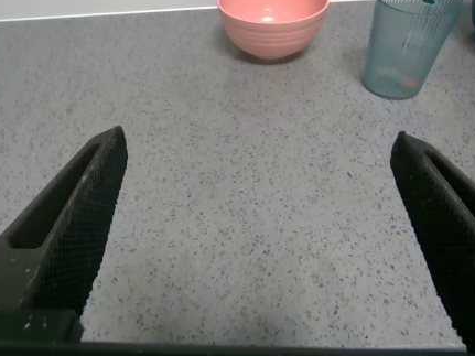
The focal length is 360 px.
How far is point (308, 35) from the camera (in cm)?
45.3
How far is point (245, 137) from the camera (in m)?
0.394
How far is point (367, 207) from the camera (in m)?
0.322
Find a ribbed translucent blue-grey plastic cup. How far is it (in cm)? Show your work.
Pixel: (403, 64)
Opposite edges: (371, 32), (439, 48)
Span in the image = sqrt((439 - 371)^2 + (48 - 32)^2) = 70 px
Physical span: about 7.2 cm
Distance = focal length * physical span / span in the image = 360 * 7.2 / 70 = 37.0 cm
